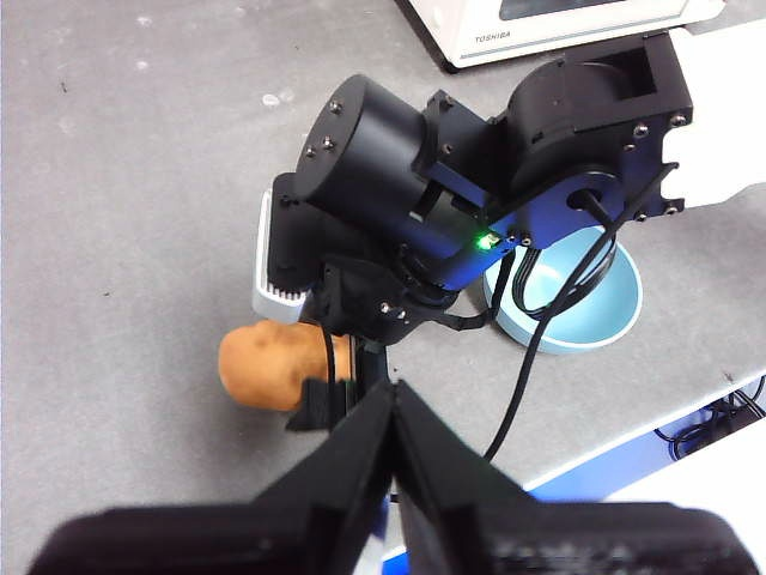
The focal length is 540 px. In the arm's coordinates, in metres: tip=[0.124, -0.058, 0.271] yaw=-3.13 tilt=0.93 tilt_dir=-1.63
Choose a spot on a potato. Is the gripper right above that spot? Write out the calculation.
Potato: at (266, 365)
Spot straight below the gripper: (357, 559)
Error right in the image ≈ -0.064 m
Error up in the image ≈ 0.104 m
Image right, in the arm's axes = (cos(yaw), sin(yaw)) = (cos(-3.13), sin(-3.13)) = (-1.000, -0.012)
Image up, in the arm's axes = (-sin(yaw), cos(yaw)) = (0.012, -1.000)
Move = error right × image right + error up × image up = -0.064 × (-1.000, -0.012) + 0.104 × (0.012, -1.000) = (0.065, -0.103) m
Goal = tip + move = (0.124, -0.058) + (0.065, -0.103) = (0.189, -0.161) m
Distance to move = √(0.065² + (-0.103)²) = 0.122 m
Lined up (within 0.02 m)? 0.122 ≥ 0.02, so no
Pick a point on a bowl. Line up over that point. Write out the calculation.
Bowl: at (600, 313)
Spot straight below the gripper: (357, 559)
Error right in the image ≈ 0.182 m
Error up in the image ≈ 0.170 m
Image right, in the arm's axes = (cos(yaw), sin(yaw)) = (cos(-3.13), sin(-3.13)) = (-1.000, -0.012)
Image up, in the arm's axes = (-sin(yaw), cos(yaw)) = (0.012, -1.000)
Move = error right × image right + error up × image up = 0.182 × (-1.000, -0.012) + 0.170 × (0.012, -1.000) = (-0.180, -0.172) m
Goal = tip + move = (0.124, -0.058) + (-0.180, -0.172) = (-0.056, -0.230) m
Distance to move = √((-0.180)² + (-0.172)²) = 0.249 m
Lined up already (within 0.02 m)? 0.249 ≥ 0.02, so no
